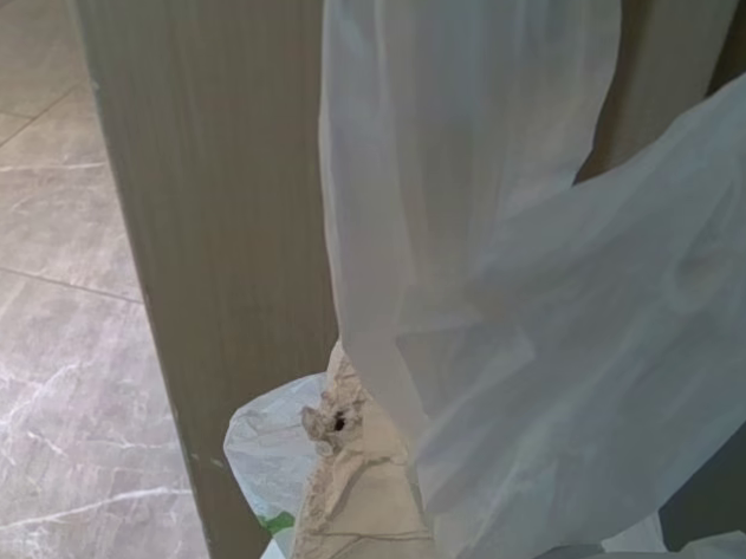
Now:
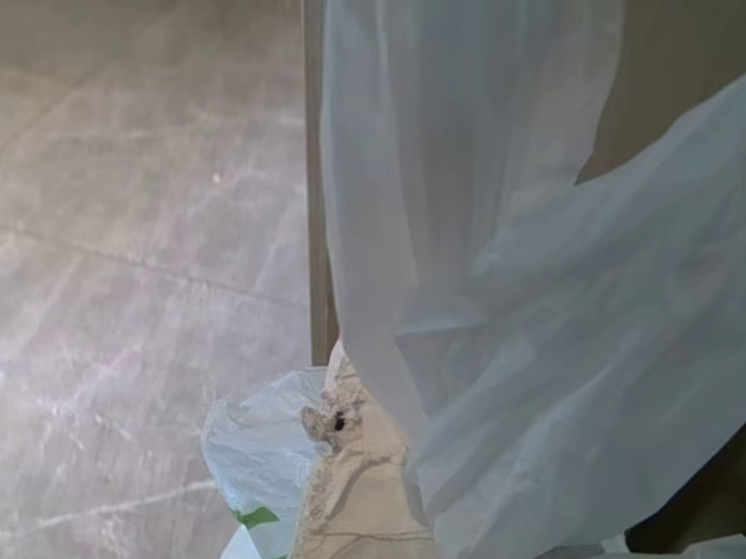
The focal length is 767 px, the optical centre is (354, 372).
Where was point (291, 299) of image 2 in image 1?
hidden
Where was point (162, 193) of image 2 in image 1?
[107, 220]
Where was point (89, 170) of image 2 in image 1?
[37, 201]
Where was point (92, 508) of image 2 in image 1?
[19, 520]
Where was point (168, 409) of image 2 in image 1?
[99, 424]
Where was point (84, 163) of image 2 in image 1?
[33, 194]
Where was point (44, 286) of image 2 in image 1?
out of view
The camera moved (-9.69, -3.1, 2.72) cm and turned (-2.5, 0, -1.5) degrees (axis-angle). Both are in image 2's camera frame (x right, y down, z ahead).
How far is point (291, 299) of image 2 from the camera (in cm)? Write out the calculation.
In image 1: hidden, so can't triangulate
Estimated depth: about 109.8 cm
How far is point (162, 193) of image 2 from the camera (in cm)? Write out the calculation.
In image 1: (107, 220)
Lens distortion: small
Corrected for the turn = (107, 220) rotated by (2.5, 0, 1.5) degrees = (109, 178)
Parallax in x = 109 - 162 = -53 px
Pixels from centre = 109 - 354 = -245 px
Depth = (focal length * move right - pixels from centre * move ahead) / parallax = (767 * (-9.69) - (-245) * 2.72) / (-53) = (-7432.23 - (-666.4)) / (-53) = -6765.83 / (-53) = 127.7 cm
